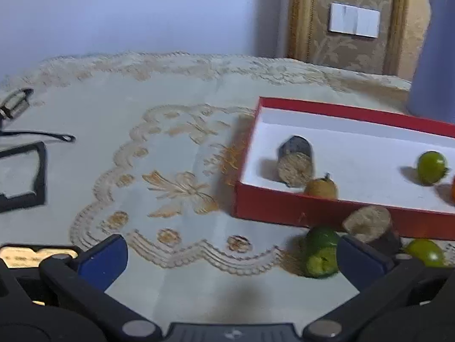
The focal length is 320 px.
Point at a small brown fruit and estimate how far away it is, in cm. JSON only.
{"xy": [322, 187], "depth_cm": 24.9}
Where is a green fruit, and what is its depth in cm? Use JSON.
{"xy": [431, 166], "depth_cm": 28.7}
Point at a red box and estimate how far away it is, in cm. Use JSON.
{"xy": [419, 225], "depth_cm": 22.2}
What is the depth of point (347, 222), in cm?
21.5
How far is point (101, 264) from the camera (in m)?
0.11
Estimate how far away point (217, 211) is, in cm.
25.8
